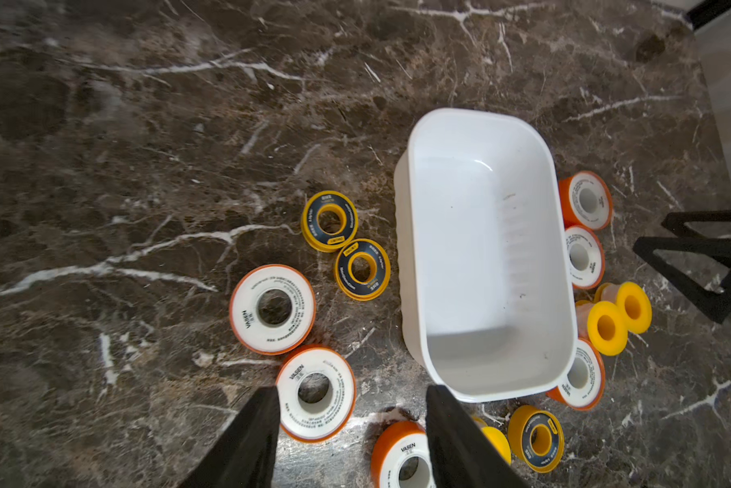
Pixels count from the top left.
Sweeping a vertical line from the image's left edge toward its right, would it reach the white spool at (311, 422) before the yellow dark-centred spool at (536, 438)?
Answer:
Yes.
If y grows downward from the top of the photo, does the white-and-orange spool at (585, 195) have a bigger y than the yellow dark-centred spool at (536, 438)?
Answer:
No.
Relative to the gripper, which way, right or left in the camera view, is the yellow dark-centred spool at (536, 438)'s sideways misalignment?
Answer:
Right.
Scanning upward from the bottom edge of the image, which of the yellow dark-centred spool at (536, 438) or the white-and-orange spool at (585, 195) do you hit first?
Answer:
The yellow dark-centred spool.
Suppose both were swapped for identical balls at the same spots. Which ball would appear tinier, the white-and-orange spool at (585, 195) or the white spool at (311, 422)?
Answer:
The white-and-orange spool.
